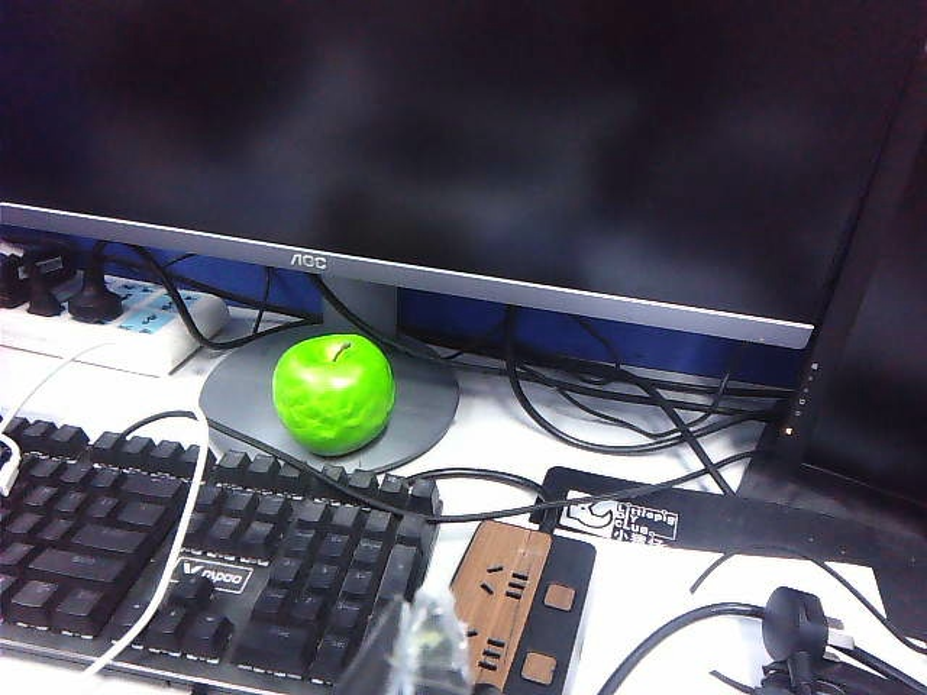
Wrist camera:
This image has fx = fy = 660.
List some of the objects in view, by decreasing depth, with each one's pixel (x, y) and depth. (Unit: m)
- black power plug: [94, 301]; 0.537 m
- white power strip: [149, 338]; 0.529 m
- black cable: [517, 390]; 0.501 m
- black cable: [501, 477]; 0.458 m
- green apple: [335, 394]; 0.412 m
- white cable: [9, 472]; 0.375 m
- black cable: [681, 621]; 0.361 m
- computer monitor: [706, 167]; 0.352 m
- brown wooden power strip: [494, 587]; 0.347 m
- black keyboard: [280, 579]; 0.335 m
- black cable: [858, 653]; 0.332 m
- black power plug: [794, 623]; 0.321 m
- white cable: [126, 639]; 0.305 m

